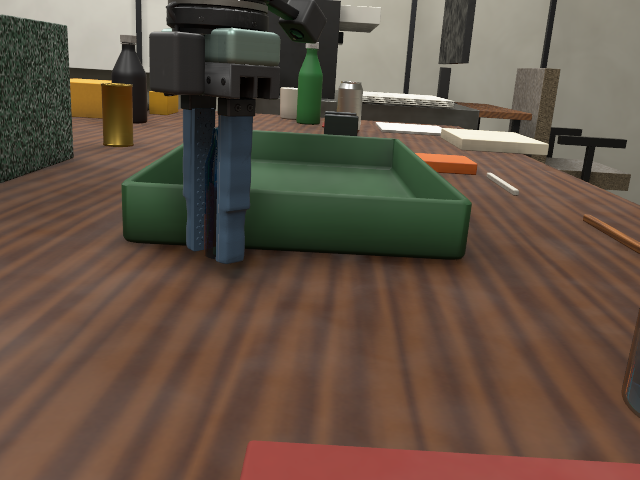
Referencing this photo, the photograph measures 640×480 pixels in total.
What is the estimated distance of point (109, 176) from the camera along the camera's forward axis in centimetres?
75.0

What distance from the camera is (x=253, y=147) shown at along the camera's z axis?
0.87m

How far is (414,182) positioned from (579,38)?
3.63 metres

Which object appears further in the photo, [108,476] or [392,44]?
[392,44]

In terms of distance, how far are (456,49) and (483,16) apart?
104.5 centimetres

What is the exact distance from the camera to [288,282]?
1.380ft

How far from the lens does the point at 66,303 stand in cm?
36.2

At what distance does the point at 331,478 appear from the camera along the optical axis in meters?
0.19

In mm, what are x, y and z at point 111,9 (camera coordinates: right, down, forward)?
(-1219, -1347, 3532)

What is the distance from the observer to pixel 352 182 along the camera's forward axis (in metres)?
0.77

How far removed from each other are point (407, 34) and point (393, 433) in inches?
150.56

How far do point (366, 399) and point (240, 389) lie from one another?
58mm

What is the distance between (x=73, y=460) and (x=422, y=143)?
1.19 meters

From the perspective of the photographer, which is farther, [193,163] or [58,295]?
[193,163]

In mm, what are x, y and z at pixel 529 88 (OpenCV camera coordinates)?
(1010, -731, 2915)

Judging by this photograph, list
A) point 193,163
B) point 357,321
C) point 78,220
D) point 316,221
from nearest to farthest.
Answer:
point 357,321 → point 193,163 → point 316,221 → point 78,220

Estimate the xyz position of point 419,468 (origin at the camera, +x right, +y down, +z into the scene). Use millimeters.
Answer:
(32, 74, 195)

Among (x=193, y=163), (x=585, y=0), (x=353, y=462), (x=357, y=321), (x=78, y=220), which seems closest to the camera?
(x=353, y=462)

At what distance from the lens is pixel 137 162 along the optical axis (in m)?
0.86

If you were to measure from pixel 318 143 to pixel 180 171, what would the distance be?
26.5 centimetres

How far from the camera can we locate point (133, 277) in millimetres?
411

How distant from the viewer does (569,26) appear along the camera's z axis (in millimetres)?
3761

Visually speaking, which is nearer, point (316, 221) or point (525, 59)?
point (316, 221)
